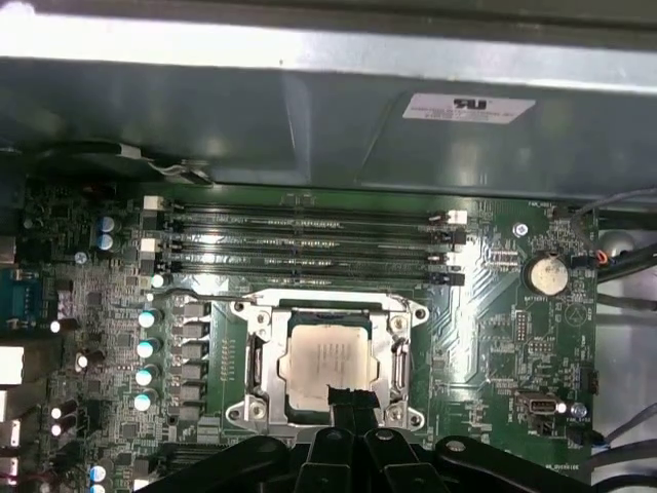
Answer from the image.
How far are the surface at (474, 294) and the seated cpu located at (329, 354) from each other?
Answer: About 8.5 cm apart.
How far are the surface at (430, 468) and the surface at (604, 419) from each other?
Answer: About 19.9 cm apart.
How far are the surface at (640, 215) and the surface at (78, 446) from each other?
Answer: About 33.8 cm apart.
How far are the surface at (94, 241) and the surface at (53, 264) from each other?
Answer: About 2.5 cm apart.
